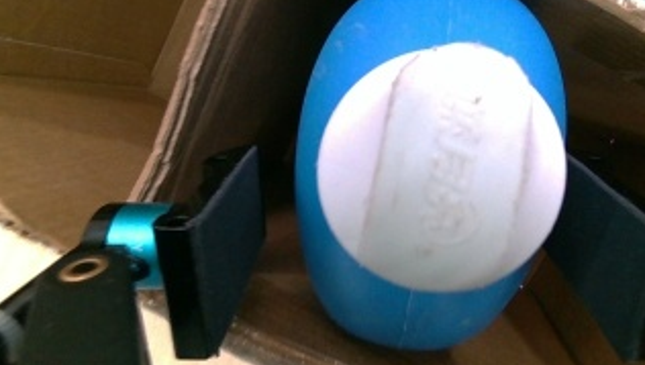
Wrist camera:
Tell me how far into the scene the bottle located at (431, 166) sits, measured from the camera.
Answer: 0.062 metres
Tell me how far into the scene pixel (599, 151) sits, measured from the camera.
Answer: 0.213 metres
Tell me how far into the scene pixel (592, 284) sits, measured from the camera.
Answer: 0.080 metres
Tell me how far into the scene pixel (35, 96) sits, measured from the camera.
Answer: 0.171 metres
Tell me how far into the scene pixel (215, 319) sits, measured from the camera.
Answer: 0.076 metres
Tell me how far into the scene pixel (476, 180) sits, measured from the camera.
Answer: 0.062 metres
